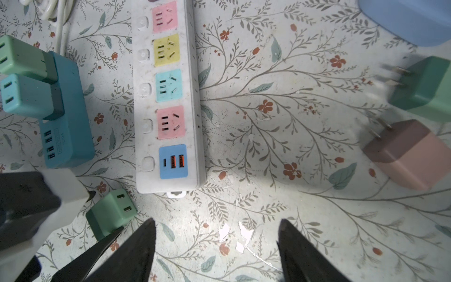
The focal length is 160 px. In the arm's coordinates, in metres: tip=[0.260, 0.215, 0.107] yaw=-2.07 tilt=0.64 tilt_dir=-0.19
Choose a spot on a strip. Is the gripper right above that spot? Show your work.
Strip: at (168, 97)
Going straight down, the gripper lands at: (233, 194)
Error right in the image ≈ -0.071 m
Error up in the image ≈ 0.106 m
Image right, in the arm's axes = (cos(yaw), sin(yaw)) = (cos(-2.07), sin(-2.07)) = (-0.479, -0.878)
Image up, in the arm's axes = (-sin(yaw), cos(yaw)) = (0.878, -0.479)
Move = error right * image right + error up * image up = -0.071 * (-0.479, -0.878) + 0.106 * (0.878, -0.479) = (0.127, 0.012) m
Target = tip + move = (0.260, 0.215) + (0.127, 0.012) = (0.387, 0.227) m
Length of the move = sqrt(0.127^2 + 0.012^2) = 0.128 m
Lined up (within 0.02 m)? 0.128 >= 0.02, so no
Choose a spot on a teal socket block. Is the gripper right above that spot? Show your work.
Teal socket block: at (66, 117)
Going straight down, the gripper lands at: (233, 194)
Error right in the image ≈ -0.224 m
Error up in the image ≈ 0.093 m
Image right, in the arm's axes = (cos(yaw), sin(yaw)) = (cos(-2.07), sin(-2.07)) = (-0.479, -0.878)
Image up, in the arm's axes = (-sin(yaw), cos(yaw)) = (0.878, -0.479)
Move = error right * image right + error up * image up = -0.224 * (-0.479, -0.878) + 0.093 * (0.878, -0.479) = (0.189, 0.152) m
Target = tip + move = (0.260, 0.215) + (0.189, 0.152) = (0.449, 0.367) m
Length of the move = sqrt(0.189^2 + 0.152^2) = 0.243 m
Lined up (within 0.02 m)? 0.243 >= 0.02, so no
